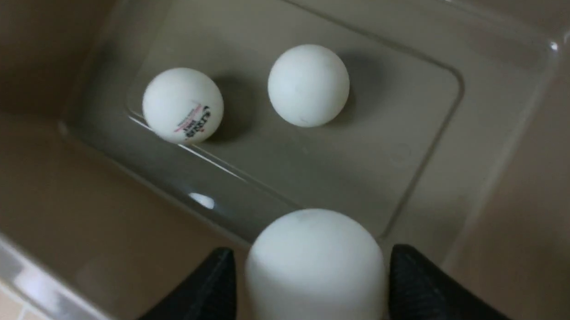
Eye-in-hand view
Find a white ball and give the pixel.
(315, 267)
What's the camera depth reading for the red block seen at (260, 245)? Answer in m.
no red block visible
